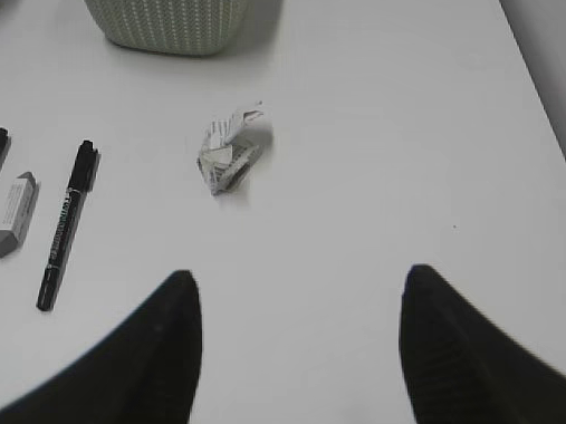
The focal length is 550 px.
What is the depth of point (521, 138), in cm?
48.2
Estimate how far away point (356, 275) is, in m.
0.384
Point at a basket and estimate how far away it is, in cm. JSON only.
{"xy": [175, 1], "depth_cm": 44.8}
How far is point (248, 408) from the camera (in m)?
0.324
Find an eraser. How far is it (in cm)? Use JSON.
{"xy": [11, 230], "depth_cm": 36.4}
